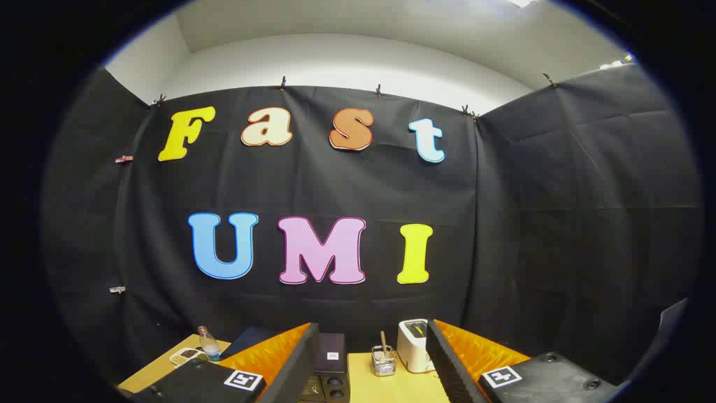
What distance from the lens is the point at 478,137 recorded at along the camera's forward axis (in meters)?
1.056

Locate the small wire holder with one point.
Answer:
(383, 362)

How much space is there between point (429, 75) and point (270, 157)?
1043mm

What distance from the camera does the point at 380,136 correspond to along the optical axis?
3.153ft

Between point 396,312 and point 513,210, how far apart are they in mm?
750

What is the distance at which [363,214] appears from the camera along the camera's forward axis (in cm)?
89.2

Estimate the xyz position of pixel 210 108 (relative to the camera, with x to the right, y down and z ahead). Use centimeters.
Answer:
(-75.1, -55.8, 85.5)

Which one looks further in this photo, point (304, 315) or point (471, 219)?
point (471, 219)

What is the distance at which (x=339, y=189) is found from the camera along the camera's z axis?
0.891 metres

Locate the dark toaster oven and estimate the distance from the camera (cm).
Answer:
[328,369], 40.5 cm

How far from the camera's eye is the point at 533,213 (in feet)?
2.501

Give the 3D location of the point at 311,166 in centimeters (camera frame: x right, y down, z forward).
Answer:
(-18.8, -16.1, 88.7)

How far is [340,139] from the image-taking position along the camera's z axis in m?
0.928

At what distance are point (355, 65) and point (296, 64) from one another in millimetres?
330

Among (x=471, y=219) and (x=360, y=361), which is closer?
(x=360, y=361)

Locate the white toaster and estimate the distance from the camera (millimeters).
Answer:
(413,345), 581 millimeters

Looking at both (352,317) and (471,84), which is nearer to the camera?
(352,317)

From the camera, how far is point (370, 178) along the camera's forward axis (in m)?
0.924

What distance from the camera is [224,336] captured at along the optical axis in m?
0.688

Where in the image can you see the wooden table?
[410,401]

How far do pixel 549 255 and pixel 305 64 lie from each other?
1.611 m
